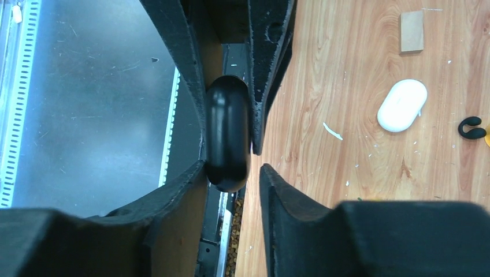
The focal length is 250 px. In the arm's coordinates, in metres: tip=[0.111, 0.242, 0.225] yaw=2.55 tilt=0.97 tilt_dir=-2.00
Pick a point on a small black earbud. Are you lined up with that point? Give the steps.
Small black earbud: pixel (476, 133)
Where the gripper would land if lowered straight down: (232, 167)
Offset right in the picture ≈ 0.234 m
Offset up in the picture ≈ 0.032 m
Picture right, in the arm's axes = (cos(yaw), sin(yaw)) = (cos(2.55), sin(2.55)) = (-0.830, 0.558)
Picture up, in the arm's axes = (-sin(yaw), cos(yaw)) = (-0.558, -0.830)
Move = offset right × picture right + offset up × picture up = 0.234 × (-0.830, 0.558) + 0.032 × (-0.558, -0.830) = (-0.212, 0.104) m
Goal = tip + move = (0.111, 0.242) + (-0.212, 0.104) = (-0.101, 0.346) m
Distance to move = √((-0.212)² + 0.104²) = 0.236 m
Lined up (within 0.02 m)? 0.236 ≥ 0.02, so no
